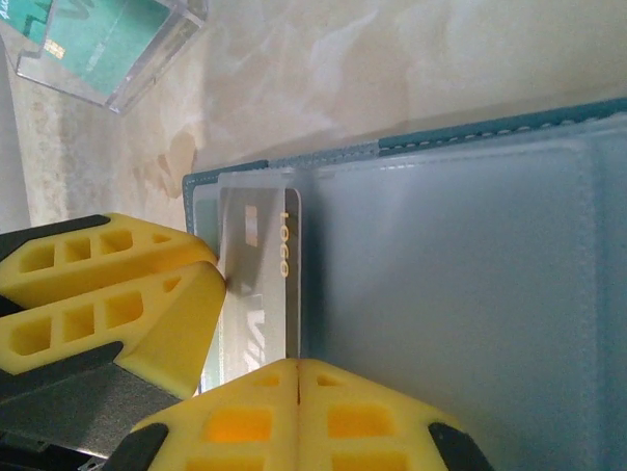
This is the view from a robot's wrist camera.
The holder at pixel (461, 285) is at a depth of 3 in.
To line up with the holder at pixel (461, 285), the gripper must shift right.
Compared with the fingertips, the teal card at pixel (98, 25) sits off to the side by 3 in left.
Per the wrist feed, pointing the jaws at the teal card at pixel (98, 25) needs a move up.
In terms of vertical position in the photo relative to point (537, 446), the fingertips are further up.
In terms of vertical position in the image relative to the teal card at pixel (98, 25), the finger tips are further down.
